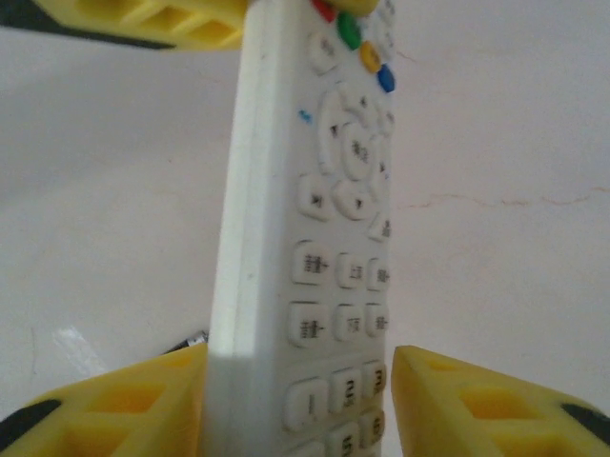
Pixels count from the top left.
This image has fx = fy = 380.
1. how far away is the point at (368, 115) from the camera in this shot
~0.090 m.
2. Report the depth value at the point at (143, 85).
~0.260 m.
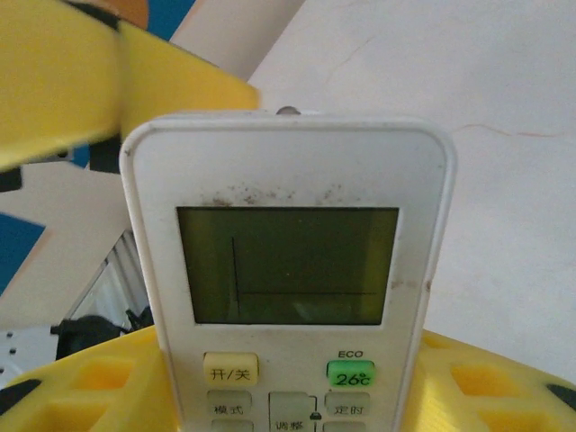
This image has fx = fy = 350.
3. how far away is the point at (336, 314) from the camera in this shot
~0.065 m.
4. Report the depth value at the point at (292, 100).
~0.528 m.
